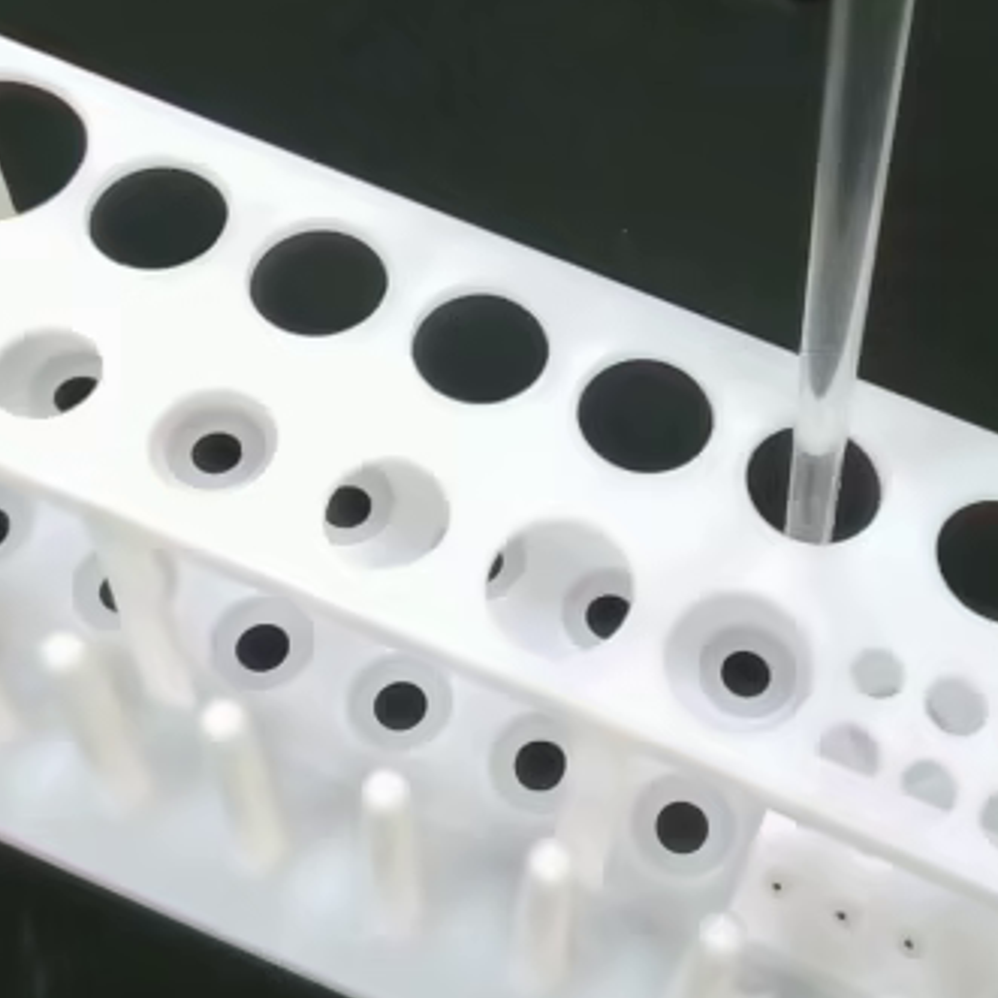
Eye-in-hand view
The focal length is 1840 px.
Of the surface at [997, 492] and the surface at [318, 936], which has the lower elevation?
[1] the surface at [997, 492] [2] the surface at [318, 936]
2
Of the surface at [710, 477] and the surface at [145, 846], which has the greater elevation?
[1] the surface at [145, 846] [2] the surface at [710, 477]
2
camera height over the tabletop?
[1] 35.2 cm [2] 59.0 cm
1
